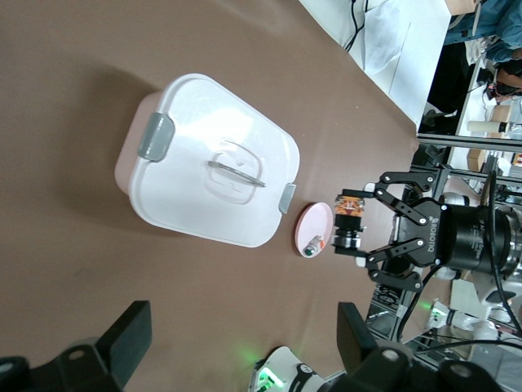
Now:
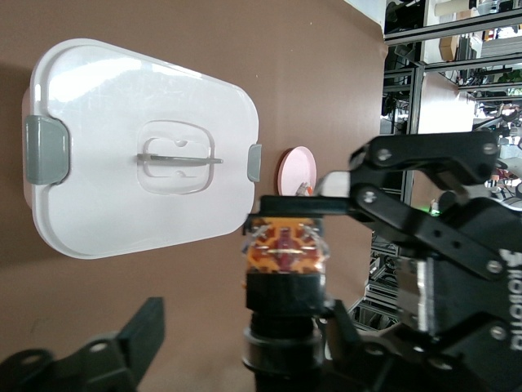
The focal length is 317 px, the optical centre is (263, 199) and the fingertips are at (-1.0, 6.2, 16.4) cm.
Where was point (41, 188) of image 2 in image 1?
[143, 161]
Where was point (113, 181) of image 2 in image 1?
[187, 174]
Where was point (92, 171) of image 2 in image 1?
[177, 162]
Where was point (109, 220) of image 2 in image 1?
[176, 201]
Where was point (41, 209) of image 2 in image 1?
[138, 176]
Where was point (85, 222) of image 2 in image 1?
[161, 195]
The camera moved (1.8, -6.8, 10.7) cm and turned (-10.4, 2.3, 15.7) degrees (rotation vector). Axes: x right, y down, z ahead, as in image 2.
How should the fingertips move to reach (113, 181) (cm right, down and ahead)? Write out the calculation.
Same point in image 1: (187, 174)
Lens distortion: small
Without the rotation = (187, 174) rotated by (10.4, -2.3, -15.7) degrees = (159, 139)
Parallax in x = 159 - 113 = 46 px
Pixels from centre = 159 - 263 = -104 px
Depth = (focal length * move right - pixels from centre * move ahead) / parallax = (317 * 1.8 - (-104) * 10.7) / 46 = (570.6 - (-1112.8)) / 46 = 1683.4 / 46 = 36.6 cm
Right of the camera = (x - centre x) * depth / focal length = (113 - 263) * 36.6 / 317 = -17.3 cm
Down from the camera = (y - centre y) * depth / focal length = (181 - 199) * 36.6 / 317 = -2.1 cm
From the fingertips = (right, down, depth) - fingertips = (-17.3, -2.1, 36.6) - (-1.0, 6.2, 16.4) = (-16.3, -8.3, 20.2) cm
Would closing now pinch that exact spot? no
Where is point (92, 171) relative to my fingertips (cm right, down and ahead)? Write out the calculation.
Same point in image 1: (177, 162)
Lens distortion: small
Without the rotation = (177, 162) rotated by (10.4, -2.3, -15.7) degrees = (145, 130)
Parallax in x = 145 - 92 = 53 px
Pixels from centre = 145 - 263 = -118 px
Depth = (focal length * move right - pixels from centre * move ahead) / parallax = (317 * 1.8 - (-118) * 10.7) / 53 = (570.6 - (-1262.6)) / 53 = 1833.2 / 53 = 34.6 cm
Right of the camera: about -18.9 cm
Down from the camera: about -3.0 cm
From the fingertips = (right, down, depth) - fingertips = (-18.9, -3.0, 34.6) - (-1.0, 6.2, 16.4) = (-17.9, -9.2, 18.2) cm
Would closing now pinch that exact spot? no
